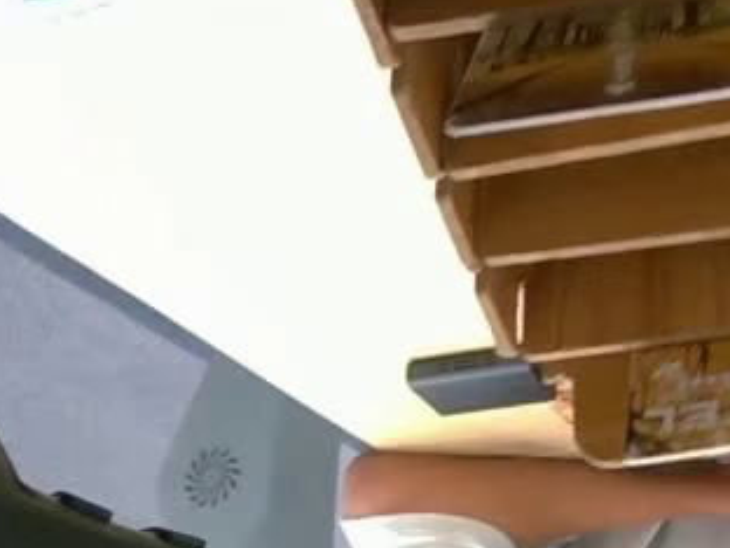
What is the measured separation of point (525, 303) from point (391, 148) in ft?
0.47

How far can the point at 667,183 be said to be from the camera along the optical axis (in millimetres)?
205

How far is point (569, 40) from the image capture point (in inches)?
6.62

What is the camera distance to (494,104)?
157 millimetres

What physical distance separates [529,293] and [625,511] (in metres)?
0.47

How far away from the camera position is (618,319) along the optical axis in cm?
22.7

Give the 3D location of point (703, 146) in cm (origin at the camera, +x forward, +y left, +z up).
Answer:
(20.5, -7.0, 2.7)

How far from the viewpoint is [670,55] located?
15.2 cm

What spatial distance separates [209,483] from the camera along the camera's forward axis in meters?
1.52

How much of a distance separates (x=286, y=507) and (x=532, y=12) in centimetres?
138.1

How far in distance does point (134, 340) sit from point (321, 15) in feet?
6.84

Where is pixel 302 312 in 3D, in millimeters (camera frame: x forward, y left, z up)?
(490, 27, -19)

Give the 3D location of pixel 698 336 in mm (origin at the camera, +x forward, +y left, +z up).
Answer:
(216, -74, -13)

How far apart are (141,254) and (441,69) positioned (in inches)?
10.39

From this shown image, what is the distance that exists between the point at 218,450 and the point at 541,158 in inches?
55.09

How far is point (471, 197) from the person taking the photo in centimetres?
21.8

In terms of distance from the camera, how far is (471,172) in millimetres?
204

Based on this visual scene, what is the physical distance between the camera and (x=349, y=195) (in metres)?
0.40
